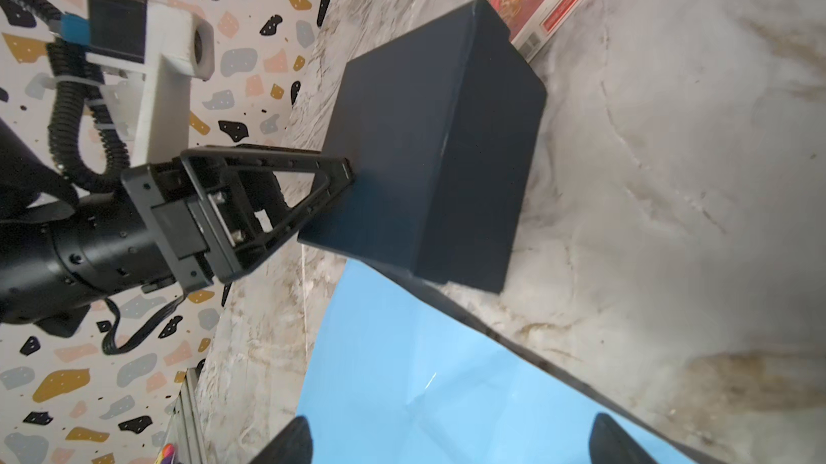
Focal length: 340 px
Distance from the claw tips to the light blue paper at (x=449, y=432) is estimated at 0.129 m.
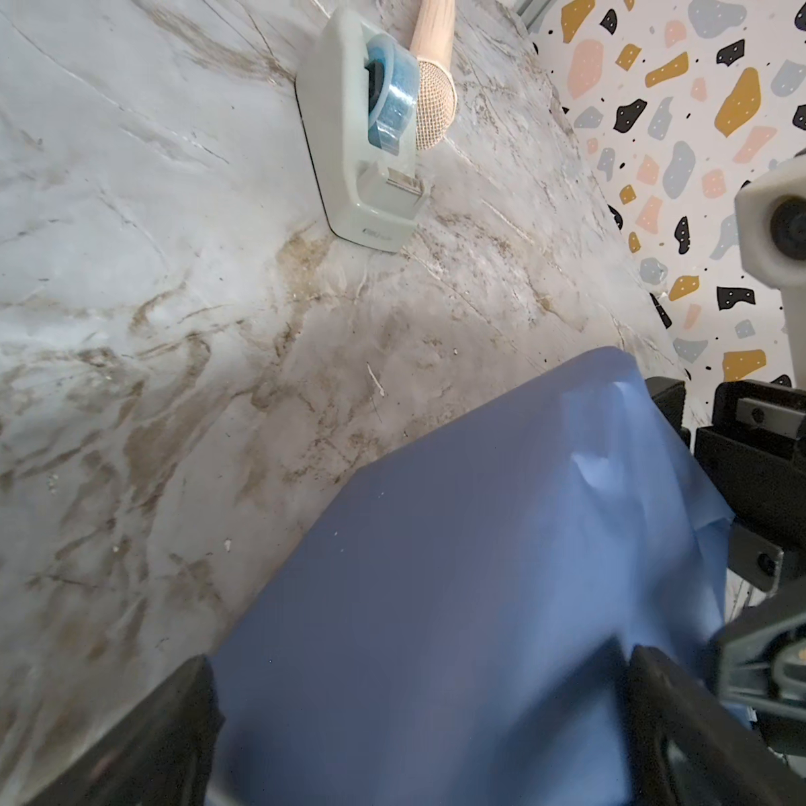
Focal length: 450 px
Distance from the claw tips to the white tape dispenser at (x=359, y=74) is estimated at 0.284 m.
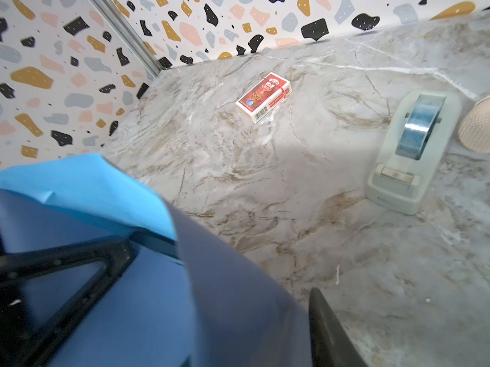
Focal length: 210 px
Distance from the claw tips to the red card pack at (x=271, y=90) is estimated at 0.331 m.
